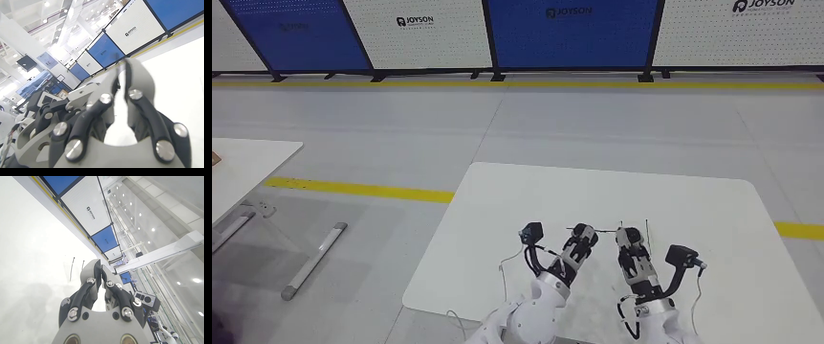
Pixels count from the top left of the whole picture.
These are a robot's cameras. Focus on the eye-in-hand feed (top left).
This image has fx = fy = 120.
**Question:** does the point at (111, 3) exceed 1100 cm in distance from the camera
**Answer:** no

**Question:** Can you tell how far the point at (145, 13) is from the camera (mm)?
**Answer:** That's 1954 mm.

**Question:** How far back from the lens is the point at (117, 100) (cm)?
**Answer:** Approximately 53.1 cm.

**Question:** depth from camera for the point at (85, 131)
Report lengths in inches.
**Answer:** Roughly 2.9 in.

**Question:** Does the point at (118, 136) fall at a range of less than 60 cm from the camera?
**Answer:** yes

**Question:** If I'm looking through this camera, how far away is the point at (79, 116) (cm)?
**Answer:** It's roughly 8.3 cm from the lens.

